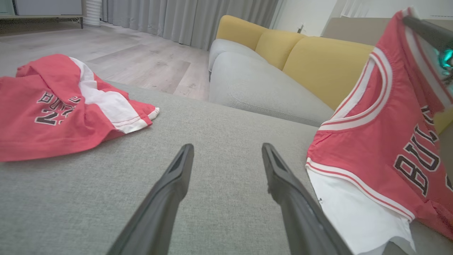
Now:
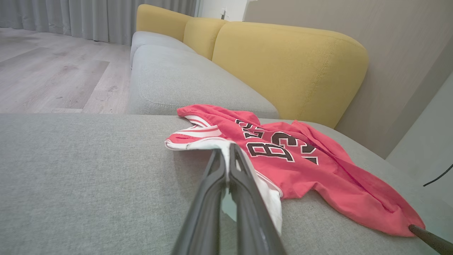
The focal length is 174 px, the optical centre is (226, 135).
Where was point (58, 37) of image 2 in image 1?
[153, 37]
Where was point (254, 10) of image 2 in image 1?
[337, 27]
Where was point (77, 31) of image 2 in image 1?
[168, 34]
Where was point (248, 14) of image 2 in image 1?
[328, 30]
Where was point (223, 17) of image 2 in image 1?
[299, 31]
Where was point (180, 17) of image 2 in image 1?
[257, 29]
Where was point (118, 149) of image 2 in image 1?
[236, 128]
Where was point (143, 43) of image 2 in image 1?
[224, 50]
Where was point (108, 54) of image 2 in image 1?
[189, 55]
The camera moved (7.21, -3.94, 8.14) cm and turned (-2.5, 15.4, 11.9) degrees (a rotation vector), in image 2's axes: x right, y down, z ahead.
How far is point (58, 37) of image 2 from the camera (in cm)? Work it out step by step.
In image 1: (153, 37)
Lens distortion: too large to triangulate
Depth ≈ 226.6 cm
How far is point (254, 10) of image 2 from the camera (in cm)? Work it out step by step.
In image 1: (337, 27)
Lens distortion: small
Without the rotation = (337, 27) rotated by (2.5, -15.4, -11.9) degrees = (260, 14)
Parallax in x = 260 − 254 = 6 px, too small to triangulate
Depth ≈ 149.4 cm
